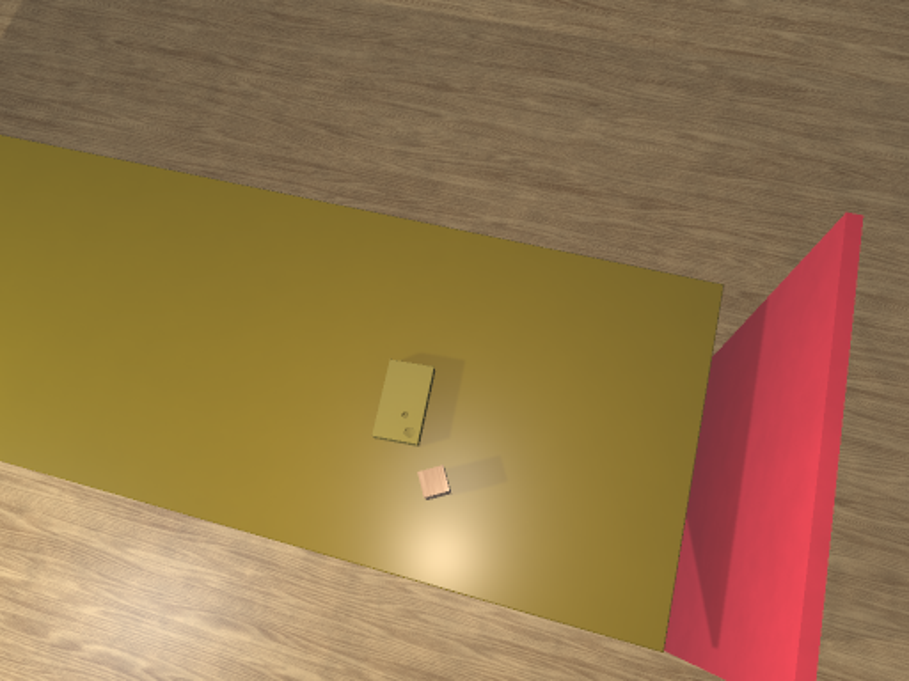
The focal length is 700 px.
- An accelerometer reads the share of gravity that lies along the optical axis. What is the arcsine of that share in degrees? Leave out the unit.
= 71
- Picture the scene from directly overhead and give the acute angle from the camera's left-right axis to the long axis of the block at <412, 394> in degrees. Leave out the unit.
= 79
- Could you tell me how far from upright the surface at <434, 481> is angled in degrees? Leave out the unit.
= 89
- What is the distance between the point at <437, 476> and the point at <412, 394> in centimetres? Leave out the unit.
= 13.1
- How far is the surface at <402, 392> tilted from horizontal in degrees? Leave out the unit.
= 0
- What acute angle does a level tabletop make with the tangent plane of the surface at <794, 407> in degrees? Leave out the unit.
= 90
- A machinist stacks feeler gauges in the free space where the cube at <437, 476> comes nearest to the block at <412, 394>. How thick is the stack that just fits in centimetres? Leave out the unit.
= 4.2
